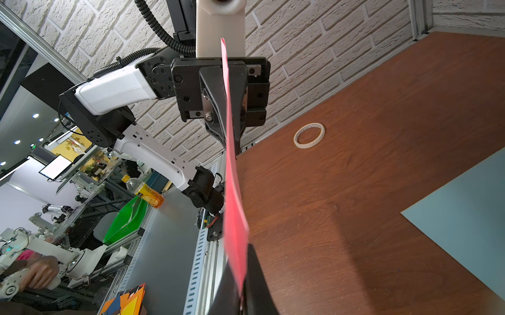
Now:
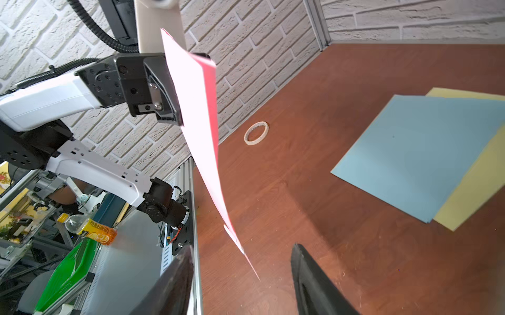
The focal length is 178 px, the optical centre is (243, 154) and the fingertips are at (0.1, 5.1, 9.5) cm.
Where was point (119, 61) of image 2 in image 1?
[175, 70]
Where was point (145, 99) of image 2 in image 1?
[196, 107]
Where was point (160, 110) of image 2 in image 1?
[210, 121]
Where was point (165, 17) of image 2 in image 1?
[227, 23]
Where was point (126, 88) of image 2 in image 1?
[180, 96]
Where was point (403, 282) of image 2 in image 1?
out of view
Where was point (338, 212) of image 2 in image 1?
[403, 268]
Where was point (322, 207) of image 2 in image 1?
[380, 254]
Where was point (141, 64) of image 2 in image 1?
[197, 74]
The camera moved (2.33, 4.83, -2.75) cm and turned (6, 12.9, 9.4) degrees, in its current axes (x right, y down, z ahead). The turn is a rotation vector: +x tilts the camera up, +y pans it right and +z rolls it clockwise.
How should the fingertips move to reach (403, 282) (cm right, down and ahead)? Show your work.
Match in image 1: out of view, so can't triangulate
Depth by eye ≈ 21.2 cm
Right of the camera ≈ 19.1 cm
Down from the camera ≈ 14.2 cm
Offset = (right, down, depth) − fingertips = (19.1, 14.2, 21.2) − (0.1, 5.1, 9.5) = (19.0, 9.1, 11.7) cm
Between the fingers? no
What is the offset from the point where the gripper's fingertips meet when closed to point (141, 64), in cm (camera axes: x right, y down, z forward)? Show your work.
Match in image 1: (197, 74)
Lens distortion: small
With the camera's turn undone = (197, 74) rotated by (-6, -12.9, -9.4) degrees = (142, 101)
Shift in y = 101 − 64 = 37 px
Pixels from centre = 101 − 154 = -53 px
Depth = (focal length × move down − pixels from centre × move ahead) ÷ shift = (178 × 4.83 − (-53) × (-2.75)) ÷ 37 = (859.74 − 145.75) ÷ 37 = 713.99 ÷ 37 = 19.3 cm
Right of the camera ≈ -11.1 cm
Down from the camera ≈ -9.1 cm
Offset = (right, down, depth) − fingertips = (-11.1, -9.1, 19.3) − (0.1, 5.1, 9.5) = (-11.2, -14.2, 9.8) cm
Between the fingers? no
